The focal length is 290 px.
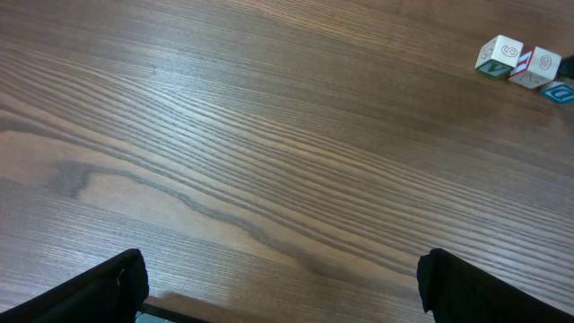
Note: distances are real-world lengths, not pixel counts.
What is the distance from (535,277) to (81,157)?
1.742ft

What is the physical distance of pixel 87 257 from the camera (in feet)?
1.051

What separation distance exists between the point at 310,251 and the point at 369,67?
0.224 metres

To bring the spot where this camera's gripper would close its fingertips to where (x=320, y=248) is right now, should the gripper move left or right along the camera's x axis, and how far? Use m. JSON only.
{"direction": "right", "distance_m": 0.038}

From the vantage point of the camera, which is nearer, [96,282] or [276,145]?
[96,282]

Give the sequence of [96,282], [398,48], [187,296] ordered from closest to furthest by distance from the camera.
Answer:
[96,282], [187,296], [398,48]

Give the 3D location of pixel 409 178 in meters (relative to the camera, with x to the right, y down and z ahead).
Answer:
(0.140, 0.019, 0.331)

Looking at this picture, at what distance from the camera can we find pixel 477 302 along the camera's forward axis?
0.237 feet

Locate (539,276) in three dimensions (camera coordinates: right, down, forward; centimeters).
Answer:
(28.2, 12.8, 32.1)

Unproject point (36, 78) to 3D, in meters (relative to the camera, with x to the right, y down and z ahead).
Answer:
(-0.295, -0.099, 0.339)

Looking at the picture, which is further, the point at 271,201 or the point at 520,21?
the point at 520,21

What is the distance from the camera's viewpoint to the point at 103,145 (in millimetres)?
332

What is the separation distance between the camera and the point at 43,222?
324 millimetres

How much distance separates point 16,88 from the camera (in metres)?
0.338

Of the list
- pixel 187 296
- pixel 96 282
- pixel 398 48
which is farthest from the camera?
pixel 398 48

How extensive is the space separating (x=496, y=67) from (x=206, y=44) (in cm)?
33.6

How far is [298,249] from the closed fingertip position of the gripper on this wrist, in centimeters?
23.6

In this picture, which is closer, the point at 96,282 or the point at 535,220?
the point at 96,282

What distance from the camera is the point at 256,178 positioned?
0.330 meters

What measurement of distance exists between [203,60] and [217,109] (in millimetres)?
61

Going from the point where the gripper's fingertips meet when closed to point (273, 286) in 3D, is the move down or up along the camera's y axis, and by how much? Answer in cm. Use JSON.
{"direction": "down", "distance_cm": 10.3}

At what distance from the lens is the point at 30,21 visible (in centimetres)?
34.5

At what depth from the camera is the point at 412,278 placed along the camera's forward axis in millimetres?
320

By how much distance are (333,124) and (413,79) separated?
0.361 ft

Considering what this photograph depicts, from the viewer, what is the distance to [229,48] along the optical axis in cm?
34.4

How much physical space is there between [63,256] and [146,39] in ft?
0.867

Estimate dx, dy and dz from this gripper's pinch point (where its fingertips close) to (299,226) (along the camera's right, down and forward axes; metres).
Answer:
(0.015, 0.038, 0.230)
